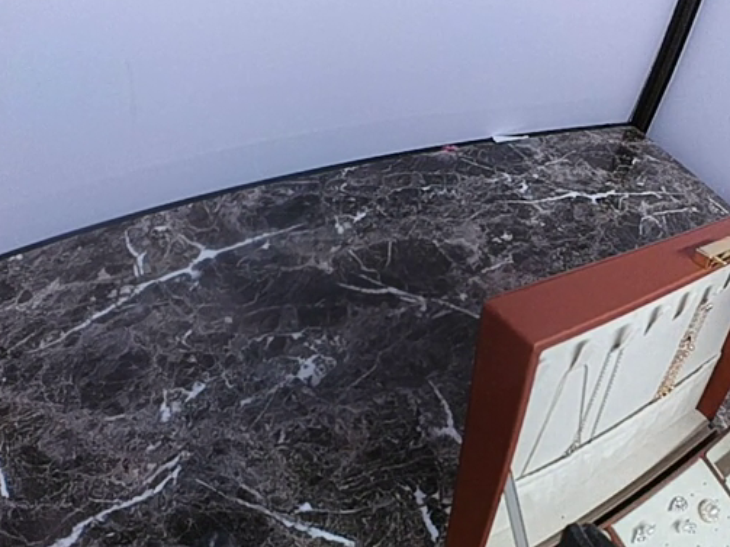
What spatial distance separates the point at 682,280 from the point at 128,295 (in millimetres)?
424

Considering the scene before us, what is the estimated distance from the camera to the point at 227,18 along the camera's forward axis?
424mm

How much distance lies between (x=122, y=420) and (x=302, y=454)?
14.1cm

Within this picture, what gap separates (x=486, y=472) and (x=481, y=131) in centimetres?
58.7

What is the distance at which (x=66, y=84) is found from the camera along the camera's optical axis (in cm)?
38.9

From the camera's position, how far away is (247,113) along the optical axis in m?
0.51

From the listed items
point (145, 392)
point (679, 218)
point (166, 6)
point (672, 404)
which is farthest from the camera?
point (679, 218)

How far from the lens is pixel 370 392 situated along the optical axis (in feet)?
1.23

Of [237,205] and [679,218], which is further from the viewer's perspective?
[679,218]

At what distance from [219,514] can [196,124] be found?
378mm

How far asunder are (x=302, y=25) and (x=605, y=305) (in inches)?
16.93

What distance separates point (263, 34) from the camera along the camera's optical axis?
0.45 m

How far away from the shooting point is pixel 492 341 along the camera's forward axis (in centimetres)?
15.8

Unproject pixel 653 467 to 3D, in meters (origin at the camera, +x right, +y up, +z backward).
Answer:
(0.188, -0.126, -0.270)

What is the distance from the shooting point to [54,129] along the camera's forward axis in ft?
1.35

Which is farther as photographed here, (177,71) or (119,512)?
(177,71)

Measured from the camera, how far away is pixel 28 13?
1.070 ft

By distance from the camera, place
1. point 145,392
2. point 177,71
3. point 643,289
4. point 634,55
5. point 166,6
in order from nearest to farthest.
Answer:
point 643,289 < point 145,392 < point 166,6 < point 177,71 < point 634,55

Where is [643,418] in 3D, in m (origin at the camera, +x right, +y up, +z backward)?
(0.167, -0.086, -0.258)

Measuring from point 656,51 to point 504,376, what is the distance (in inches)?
33.48

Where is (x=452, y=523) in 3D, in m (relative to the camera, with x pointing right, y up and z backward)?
(0.042, -0.124, -0.224)

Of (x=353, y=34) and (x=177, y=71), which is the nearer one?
(x=177, y=71)

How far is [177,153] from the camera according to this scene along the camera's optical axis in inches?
19.70
